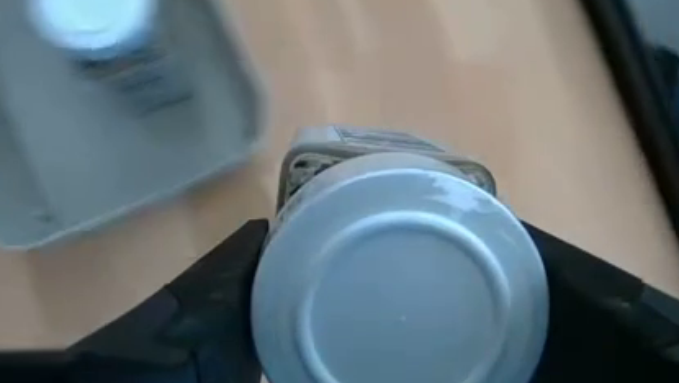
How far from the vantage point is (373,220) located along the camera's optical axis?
74mm

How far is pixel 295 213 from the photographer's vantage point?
0.245 feet

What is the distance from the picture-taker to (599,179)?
0.350 m

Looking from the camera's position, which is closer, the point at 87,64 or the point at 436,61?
the point at 87,64

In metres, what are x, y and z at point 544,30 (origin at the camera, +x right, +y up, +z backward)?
(0.138, 0.109, -0.355)

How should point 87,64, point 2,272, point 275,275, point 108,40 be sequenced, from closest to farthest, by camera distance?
point 275,275 < point 108,40 < point 87,64 < point 2,272

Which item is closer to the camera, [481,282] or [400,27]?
[481,282]

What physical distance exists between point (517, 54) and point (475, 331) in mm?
312

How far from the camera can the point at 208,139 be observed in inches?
12.40

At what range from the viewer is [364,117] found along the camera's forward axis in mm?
332

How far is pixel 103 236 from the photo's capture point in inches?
11.94

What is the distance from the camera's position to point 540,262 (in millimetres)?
82

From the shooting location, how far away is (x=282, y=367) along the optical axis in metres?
0.076

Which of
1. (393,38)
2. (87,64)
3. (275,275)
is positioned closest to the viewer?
(275,275)

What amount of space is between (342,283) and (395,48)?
287 mm

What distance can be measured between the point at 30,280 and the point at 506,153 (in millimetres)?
293

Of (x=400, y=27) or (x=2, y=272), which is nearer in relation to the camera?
(x=2, y=272)

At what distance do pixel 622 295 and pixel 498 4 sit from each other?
31.9 centimetres

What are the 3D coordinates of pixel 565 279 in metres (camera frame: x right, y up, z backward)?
(0.033, -0.013, -0.080)

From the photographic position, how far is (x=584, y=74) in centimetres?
35.6

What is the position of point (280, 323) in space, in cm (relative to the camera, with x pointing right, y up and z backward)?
(-0.8, -1.8, -7.5)

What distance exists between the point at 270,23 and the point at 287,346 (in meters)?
0.287
